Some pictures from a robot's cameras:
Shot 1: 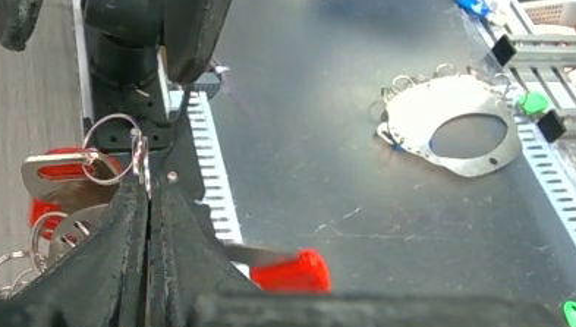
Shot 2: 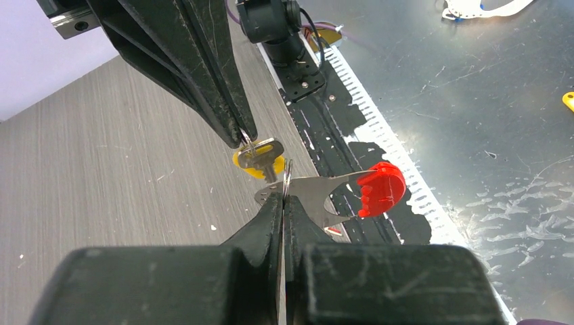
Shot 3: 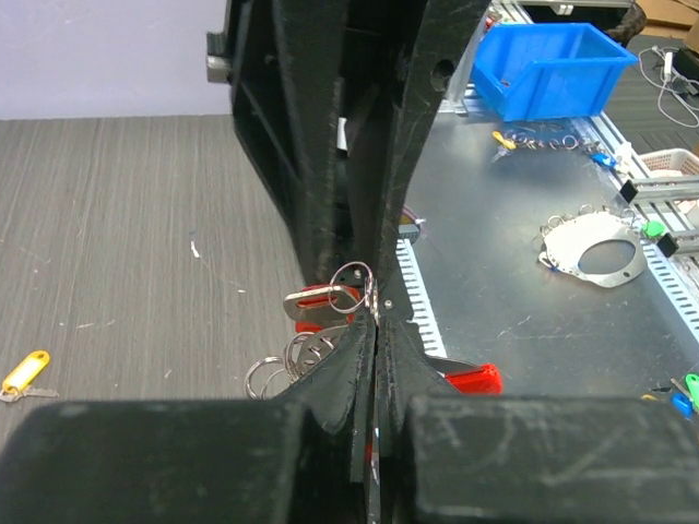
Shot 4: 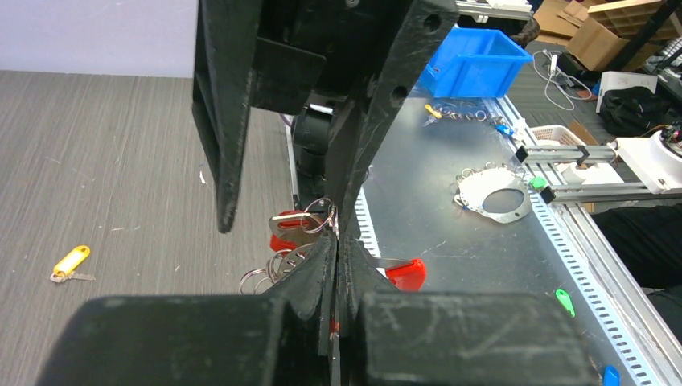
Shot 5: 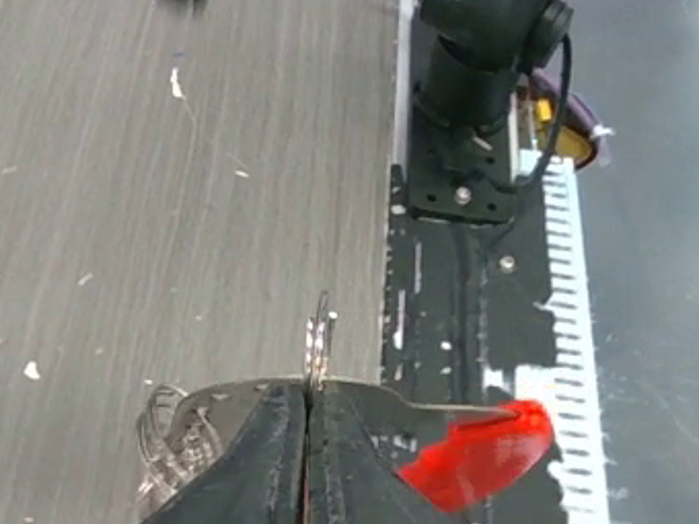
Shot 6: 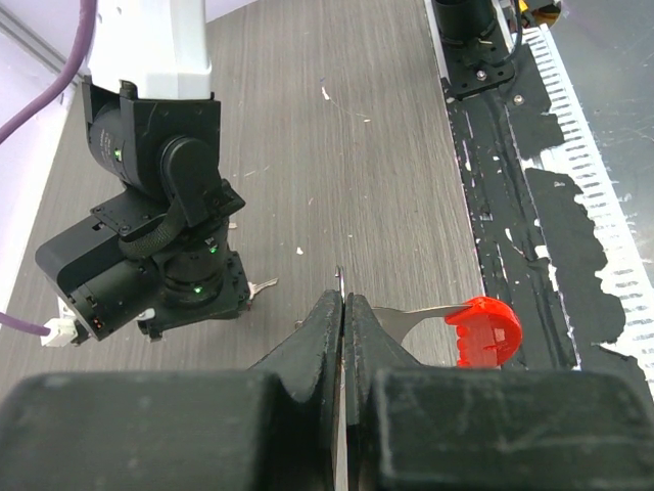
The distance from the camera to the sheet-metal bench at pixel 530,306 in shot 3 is 591 mm.
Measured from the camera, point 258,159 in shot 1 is 621 mm away.
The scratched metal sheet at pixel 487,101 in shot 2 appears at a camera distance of 417 mm.
